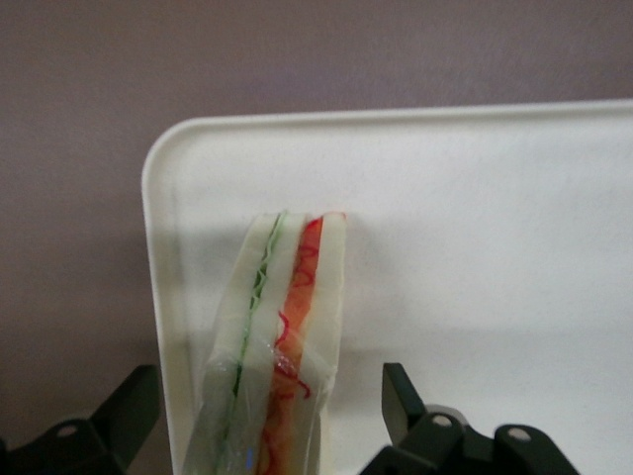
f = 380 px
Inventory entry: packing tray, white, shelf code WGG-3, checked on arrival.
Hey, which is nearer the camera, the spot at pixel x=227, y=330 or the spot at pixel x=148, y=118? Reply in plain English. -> Looks like the spot at pixel x=227, y=330.
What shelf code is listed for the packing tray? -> The listed shelf code is WGG-3.
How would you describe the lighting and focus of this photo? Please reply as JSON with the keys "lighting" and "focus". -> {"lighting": "dim", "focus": "slightly soft"}
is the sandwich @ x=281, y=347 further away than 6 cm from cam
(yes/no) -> yes
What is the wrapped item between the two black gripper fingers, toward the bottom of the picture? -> A wrapped sandwich
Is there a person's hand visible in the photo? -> No, there is no hand in view.
